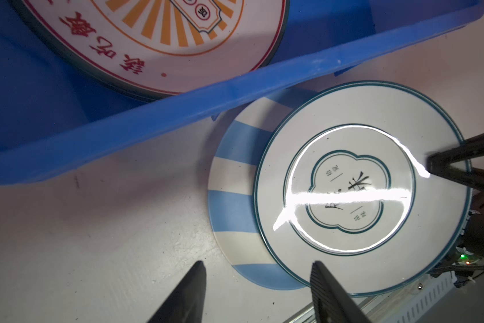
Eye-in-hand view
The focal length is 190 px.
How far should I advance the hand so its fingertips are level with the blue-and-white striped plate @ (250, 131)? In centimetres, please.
12 centimetres

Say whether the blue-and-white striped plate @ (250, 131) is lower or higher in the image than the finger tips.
Higher

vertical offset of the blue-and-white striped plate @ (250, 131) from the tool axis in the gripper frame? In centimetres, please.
Up by 3 centimetres

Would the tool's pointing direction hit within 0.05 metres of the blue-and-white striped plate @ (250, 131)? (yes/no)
Yes

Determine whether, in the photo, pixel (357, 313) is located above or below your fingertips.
Below

